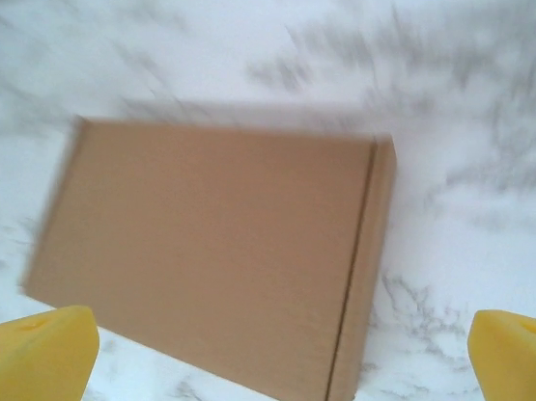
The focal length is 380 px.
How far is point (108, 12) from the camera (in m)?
0.466
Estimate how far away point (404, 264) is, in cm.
25.4
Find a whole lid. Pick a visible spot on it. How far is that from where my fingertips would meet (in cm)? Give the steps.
Where the fingertips would meet: pixel (283, 327), depth ≈ 9.3 cm
Whole lid: pixel (214, 247), depth ≈ 25.6 cm
Forward = object depth - fingertip depth = 25.6 - 9.3 = 16.3 cm
Right of the fingertips ≈ -4.5 cm
Down from the fingertips ≈ 0.8 cm
Total distance = √(forward² + right² + down²) = √(16.3² + (-4.5)² + 0.8²) = 16.9 cm
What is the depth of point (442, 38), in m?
0.286
